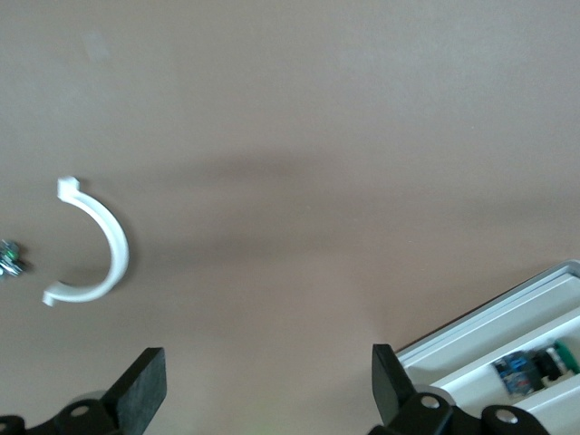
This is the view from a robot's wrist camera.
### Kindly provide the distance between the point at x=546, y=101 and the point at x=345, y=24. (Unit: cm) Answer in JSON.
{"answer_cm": 24.5}

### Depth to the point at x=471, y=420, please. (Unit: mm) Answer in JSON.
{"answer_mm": 103}

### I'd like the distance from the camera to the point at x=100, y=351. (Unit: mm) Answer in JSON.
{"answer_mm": 556}

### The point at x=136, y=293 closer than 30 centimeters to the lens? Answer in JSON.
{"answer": false}

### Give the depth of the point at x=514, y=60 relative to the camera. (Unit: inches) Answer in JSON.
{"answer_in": 15.1}

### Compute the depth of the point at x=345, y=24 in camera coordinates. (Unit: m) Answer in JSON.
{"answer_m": 0.384}

